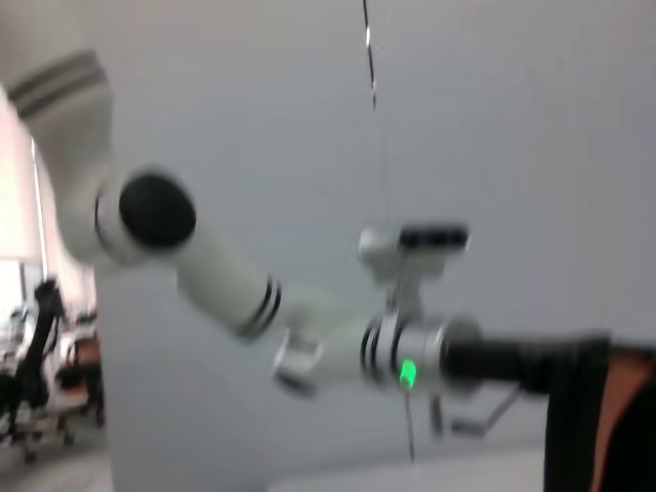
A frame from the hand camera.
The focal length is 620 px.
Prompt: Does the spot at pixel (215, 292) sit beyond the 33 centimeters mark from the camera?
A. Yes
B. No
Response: A. Yes

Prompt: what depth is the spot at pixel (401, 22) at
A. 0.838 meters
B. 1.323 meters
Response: A. 0.838 meters

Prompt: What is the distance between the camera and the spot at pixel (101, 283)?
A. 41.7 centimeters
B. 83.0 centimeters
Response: B. 83.0 centimeters

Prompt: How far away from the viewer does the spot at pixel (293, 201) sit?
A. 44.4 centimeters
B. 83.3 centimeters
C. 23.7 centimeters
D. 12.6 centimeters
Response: B. 83.3 centimeters

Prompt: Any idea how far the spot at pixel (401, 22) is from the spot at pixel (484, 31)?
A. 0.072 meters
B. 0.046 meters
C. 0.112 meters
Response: C. 0.112 meters

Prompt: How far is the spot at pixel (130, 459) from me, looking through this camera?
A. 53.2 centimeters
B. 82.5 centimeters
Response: B. 82.5 centimeters

